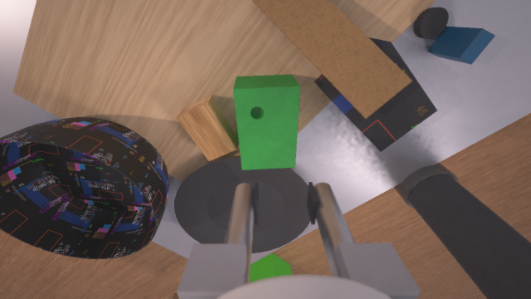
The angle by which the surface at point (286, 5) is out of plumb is 59 degrees.
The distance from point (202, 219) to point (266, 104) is 10.8 inches.
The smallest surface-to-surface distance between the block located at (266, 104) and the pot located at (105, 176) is 4.5 inches.
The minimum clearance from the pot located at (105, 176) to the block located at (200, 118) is 2.5 inches.
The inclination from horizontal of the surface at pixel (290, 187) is 10 degrees.
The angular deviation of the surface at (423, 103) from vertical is 90 degrees.
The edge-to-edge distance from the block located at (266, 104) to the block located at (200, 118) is 0.2 inches.
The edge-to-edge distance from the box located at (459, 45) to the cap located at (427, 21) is 0.3 inches.
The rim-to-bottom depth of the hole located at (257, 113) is 0.4 inches.
